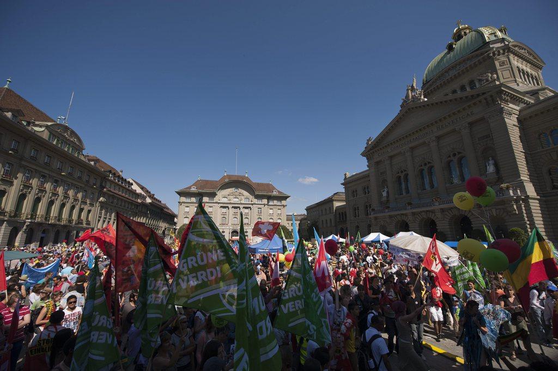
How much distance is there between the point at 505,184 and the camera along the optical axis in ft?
72.3

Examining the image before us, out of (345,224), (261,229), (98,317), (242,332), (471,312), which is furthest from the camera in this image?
(345,224)

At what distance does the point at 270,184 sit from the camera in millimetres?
71000

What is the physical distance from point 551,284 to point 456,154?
24564 mm

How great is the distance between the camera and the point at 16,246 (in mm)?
22000

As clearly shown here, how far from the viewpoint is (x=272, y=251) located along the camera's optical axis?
17.4 metres

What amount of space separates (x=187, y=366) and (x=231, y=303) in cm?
181

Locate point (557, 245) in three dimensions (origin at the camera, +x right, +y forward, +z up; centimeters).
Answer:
(2446, 2069, -526)

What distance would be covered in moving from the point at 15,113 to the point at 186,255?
40770mm

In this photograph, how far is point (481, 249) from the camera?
6.96 m

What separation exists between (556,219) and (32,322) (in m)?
35.4

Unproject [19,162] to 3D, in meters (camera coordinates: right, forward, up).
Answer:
(-32.03, 29.08, 2.82)

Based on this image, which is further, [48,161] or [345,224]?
[345,224]

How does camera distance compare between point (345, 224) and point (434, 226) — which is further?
point (345, 224)

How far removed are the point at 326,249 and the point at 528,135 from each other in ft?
93.1

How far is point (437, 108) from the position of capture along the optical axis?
3081 cm

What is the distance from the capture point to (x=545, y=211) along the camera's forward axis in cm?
2194

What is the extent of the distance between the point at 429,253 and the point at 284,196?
56675 millimetres

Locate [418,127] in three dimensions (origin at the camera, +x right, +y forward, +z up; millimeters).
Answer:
(18919, 32031, 7849)

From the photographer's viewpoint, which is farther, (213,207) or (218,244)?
(213,207)

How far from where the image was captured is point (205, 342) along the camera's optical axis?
184 inches

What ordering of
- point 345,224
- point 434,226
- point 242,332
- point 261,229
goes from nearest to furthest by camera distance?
point 242,332, point 261,229, point 434,226, point 345,224

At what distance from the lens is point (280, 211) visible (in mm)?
65000
